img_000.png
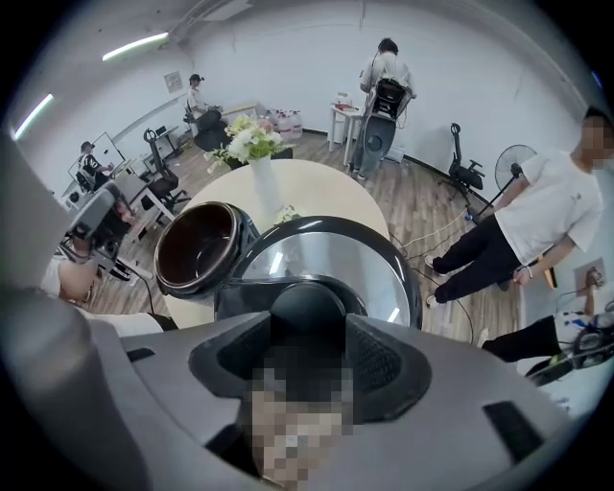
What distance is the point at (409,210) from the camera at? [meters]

about 1.60 m

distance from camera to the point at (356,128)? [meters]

about 2.30 m

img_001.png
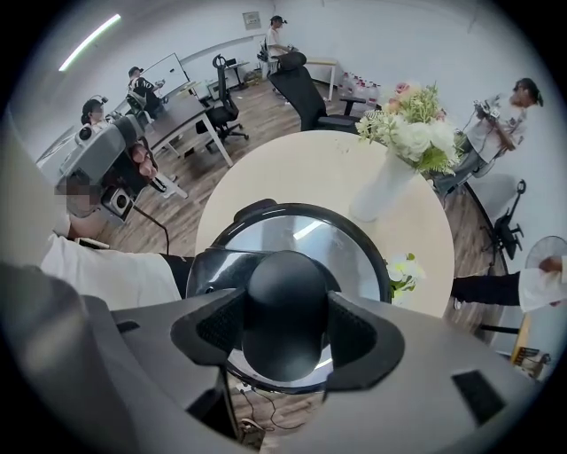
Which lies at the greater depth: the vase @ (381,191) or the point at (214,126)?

the point at (214,126)

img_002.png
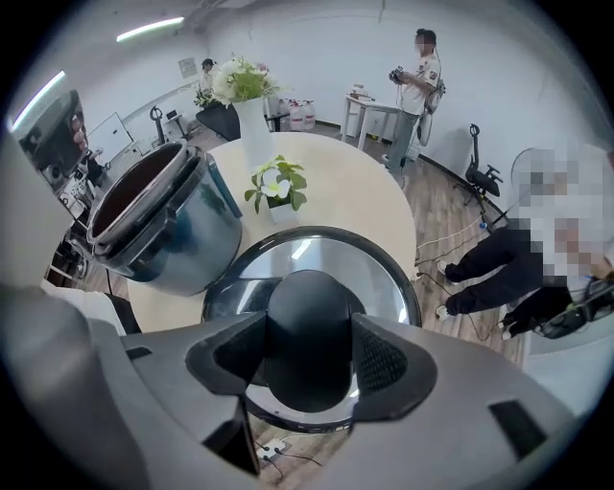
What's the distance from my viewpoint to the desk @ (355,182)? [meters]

about 0.44 m

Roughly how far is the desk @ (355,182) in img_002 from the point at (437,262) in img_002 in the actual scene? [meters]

about 1.30 m

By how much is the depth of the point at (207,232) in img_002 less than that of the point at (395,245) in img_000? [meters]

1.17 m

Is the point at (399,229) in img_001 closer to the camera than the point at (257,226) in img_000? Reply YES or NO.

YES

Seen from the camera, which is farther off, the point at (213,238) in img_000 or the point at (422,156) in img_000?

the point at (422,156) in img_000

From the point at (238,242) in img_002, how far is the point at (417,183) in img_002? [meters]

about 2.32 m

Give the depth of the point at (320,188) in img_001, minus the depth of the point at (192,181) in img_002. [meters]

0.30 m

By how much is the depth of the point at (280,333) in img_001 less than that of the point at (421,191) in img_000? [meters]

1.70 m

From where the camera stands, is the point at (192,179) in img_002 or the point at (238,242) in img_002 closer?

the point at (192,179) in img_002

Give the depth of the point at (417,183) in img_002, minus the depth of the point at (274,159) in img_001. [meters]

1.14 m

